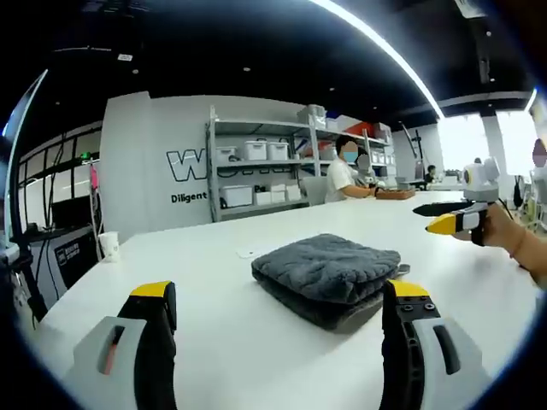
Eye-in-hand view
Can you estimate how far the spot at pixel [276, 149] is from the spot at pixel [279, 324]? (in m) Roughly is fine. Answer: I'd say 2.30 m.
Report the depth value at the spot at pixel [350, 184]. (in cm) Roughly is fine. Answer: Looks like 154 cm.
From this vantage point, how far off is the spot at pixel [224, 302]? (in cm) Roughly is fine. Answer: The spot at pixel [224, 302] sits about 22 cm away.
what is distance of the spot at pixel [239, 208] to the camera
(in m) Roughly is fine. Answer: About 2.22 m from the camera.
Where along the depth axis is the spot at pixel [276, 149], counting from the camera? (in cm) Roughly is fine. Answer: The spot at pixel [276, 149] sits about 231 cm away.
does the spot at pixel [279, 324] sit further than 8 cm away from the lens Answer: yes
